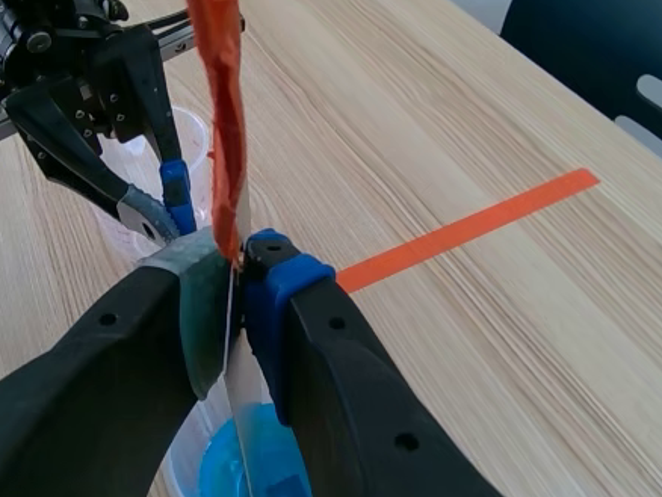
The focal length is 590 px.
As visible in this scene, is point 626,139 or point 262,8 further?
point 262,8

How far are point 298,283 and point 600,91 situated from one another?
27.84 inches

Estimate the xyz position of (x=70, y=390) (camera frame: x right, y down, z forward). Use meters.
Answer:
(-0.032, 0.018, 0.071)

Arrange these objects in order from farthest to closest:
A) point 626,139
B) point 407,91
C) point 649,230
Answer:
point 407,91 → point 626,139 → point 649,230

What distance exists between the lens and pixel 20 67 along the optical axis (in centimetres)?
24.6

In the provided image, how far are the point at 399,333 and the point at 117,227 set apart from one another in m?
0.23

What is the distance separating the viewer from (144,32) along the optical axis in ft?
0.81

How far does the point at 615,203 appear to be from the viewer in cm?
47.1

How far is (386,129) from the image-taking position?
52.9 centimetres

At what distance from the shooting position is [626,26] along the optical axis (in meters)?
0.64

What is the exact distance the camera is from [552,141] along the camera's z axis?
1.692 ft

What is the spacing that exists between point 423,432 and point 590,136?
0.51 meters

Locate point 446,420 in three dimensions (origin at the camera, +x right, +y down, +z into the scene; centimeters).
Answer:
(6.9, 10.4, 36.3)

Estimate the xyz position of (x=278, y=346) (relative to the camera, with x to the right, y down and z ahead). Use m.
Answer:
(-0.009, 0.017, 0.102)

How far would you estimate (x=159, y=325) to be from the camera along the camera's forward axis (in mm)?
92

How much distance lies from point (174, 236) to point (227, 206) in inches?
5.98

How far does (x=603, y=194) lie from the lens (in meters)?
0.48

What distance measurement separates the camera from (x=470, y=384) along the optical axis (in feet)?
1.24

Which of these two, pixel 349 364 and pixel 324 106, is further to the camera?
pixel 324 106

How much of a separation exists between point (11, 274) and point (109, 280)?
0.253 feet

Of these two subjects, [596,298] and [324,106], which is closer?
[596,298]

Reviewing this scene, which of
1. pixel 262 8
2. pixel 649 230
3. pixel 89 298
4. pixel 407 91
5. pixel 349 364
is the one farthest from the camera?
pixel 262 8

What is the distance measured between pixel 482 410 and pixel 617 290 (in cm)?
13.8
